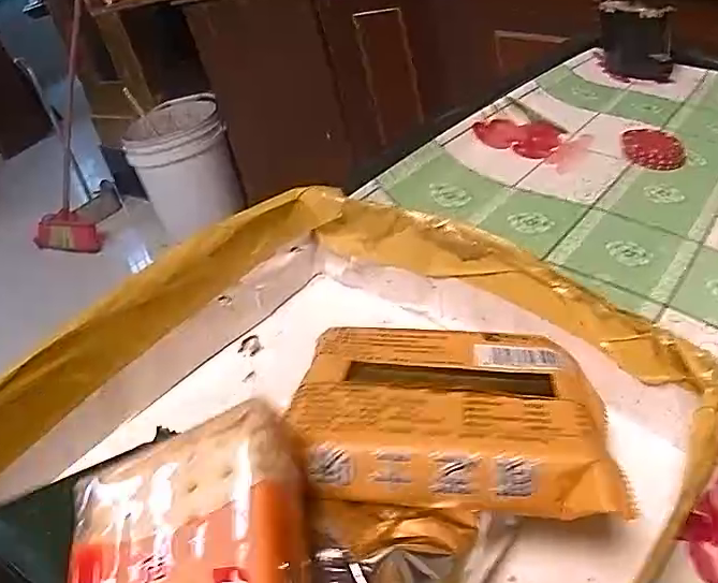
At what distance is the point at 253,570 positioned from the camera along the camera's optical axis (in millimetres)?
114

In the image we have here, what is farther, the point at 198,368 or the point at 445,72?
the point at 445,72

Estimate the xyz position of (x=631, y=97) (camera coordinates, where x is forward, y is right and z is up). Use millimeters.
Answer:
(450, 207, 150)

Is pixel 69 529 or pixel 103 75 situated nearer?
pixel 69 529

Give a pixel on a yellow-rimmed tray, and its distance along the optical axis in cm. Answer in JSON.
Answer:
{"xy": [397, 232], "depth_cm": 25.2}

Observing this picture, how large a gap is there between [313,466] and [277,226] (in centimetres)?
13.2

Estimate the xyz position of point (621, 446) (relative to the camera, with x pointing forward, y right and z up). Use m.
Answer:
(0.199, 0.087, -0.044)

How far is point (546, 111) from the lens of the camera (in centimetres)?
43.5

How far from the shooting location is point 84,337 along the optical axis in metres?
0.22

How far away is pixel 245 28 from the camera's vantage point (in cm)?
146.6

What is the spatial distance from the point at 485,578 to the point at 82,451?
151 millimetres

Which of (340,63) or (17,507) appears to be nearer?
(17,507)

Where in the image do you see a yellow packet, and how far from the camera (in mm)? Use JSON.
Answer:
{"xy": [451, 423], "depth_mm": 160}

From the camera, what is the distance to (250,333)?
268mm

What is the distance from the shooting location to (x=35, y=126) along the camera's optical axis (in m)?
3.41

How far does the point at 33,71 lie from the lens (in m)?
3.46

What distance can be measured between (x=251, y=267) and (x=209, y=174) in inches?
65.13

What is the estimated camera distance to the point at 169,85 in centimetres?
198.4

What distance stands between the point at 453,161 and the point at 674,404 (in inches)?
8.38
